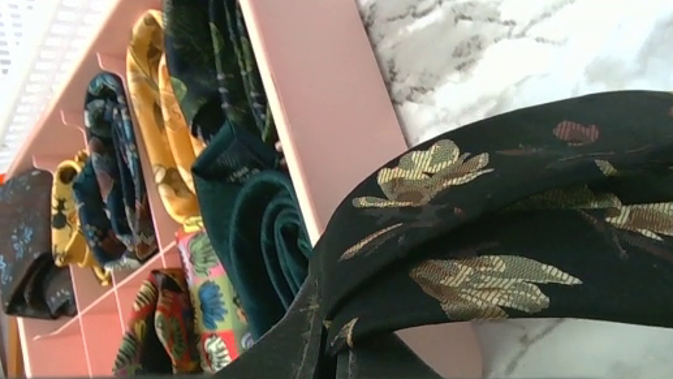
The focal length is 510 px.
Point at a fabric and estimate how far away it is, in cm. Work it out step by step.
Location: (37, 289)
Opposite edges: (13, 177), (39, 318)
Span in the image = √((39 − 13)² + (318 − 177)²) = 143 px
Actual span ≈ 9.9 cm
Depth = focal length × actual span ÷ span in the image = 510 × 9.9 ÷ 143 = 35.3 cm
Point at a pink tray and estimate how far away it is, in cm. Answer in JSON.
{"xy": [337, 126], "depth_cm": 18.8}
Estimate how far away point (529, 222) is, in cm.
11.9
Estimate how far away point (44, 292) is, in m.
0.341
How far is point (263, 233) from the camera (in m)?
0.192
